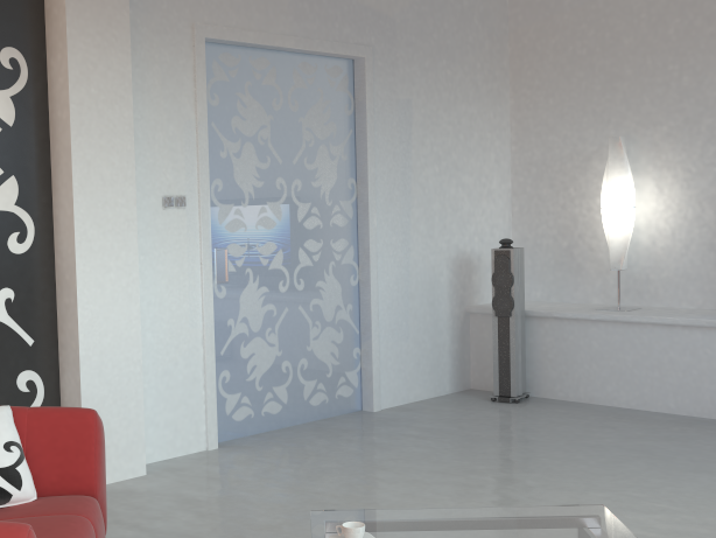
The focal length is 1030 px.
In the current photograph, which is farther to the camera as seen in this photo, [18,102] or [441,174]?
[441,174]

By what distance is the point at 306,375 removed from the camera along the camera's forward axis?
6.95 metres

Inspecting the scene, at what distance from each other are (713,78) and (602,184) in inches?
40.3

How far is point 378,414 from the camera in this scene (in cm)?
721

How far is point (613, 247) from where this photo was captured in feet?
24.9

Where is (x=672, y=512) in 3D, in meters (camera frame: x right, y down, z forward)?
(1.42, 1.11, 4.86)

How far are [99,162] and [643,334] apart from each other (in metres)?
3.92

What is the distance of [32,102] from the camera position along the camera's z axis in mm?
5256

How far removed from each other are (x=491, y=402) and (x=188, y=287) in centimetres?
266

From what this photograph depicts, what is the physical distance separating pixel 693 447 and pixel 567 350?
1595mm

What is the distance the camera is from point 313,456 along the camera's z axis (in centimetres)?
600

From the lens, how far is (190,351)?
6.08m

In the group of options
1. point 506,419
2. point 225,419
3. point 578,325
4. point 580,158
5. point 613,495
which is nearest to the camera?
point 613,495

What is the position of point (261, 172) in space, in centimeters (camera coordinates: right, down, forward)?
(-62, -62, 661)

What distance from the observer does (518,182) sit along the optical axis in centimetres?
852

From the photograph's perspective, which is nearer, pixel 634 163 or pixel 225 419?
pixel 225 419

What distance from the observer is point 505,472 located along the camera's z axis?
18.4 ft

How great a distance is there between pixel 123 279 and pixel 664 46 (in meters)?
4.39

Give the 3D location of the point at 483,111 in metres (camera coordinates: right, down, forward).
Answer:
(0.98, -1.24, 8.26)

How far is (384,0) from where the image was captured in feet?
24.1

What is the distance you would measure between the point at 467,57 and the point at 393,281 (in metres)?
1.91

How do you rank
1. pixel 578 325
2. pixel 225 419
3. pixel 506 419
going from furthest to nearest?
1. pixel 578 325
2. pixel 506 419
3. pixel 225 419

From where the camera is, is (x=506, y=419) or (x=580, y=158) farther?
(x=580, y=158)
